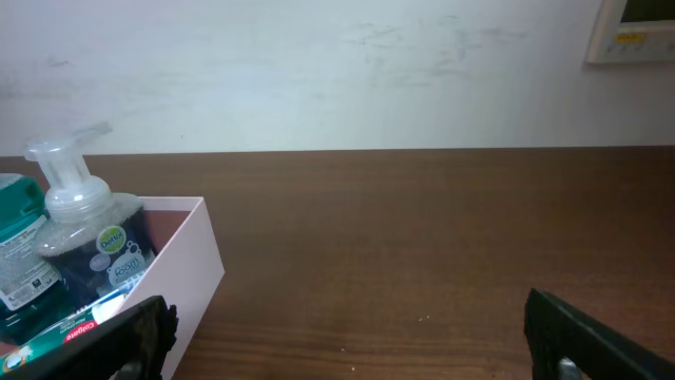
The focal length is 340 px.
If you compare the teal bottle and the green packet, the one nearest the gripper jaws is the green packet.
